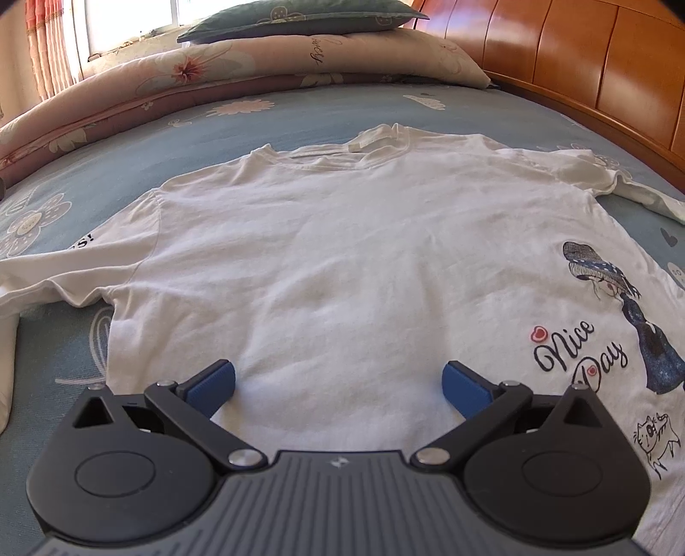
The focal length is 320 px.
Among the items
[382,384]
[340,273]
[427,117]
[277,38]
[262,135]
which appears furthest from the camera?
[277,38]

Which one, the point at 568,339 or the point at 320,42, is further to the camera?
the point at 320,42

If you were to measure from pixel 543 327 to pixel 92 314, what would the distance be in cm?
29.0

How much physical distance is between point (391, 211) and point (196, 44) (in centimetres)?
86.7

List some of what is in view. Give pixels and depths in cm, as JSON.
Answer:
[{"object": "white long-sleeved shirt", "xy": [351, 257], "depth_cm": 20.9}]

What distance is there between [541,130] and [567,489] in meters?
0.692

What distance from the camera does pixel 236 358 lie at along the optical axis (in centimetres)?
15.3

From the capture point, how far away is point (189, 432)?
6.8cm

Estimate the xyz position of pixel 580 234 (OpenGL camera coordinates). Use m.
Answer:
(0.222, 0.049, -0.228)

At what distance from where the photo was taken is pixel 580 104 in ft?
1.987

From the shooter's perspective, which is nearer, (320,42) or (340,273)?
(340,273)

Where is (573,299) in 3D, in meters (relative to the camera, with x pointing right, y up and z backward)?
(0.161, -0.007, -0.176)

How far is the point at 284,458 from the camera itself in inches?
2.37

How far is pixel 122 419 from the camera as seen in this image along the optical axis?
0.212 ft

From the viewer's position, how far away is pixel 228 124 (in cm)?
47.6

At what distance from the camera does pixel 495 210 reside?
9.92 inches

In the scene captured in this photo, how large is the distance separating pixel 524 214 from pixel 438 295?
143mm

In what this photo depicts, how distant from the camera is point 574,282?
0.610 ft
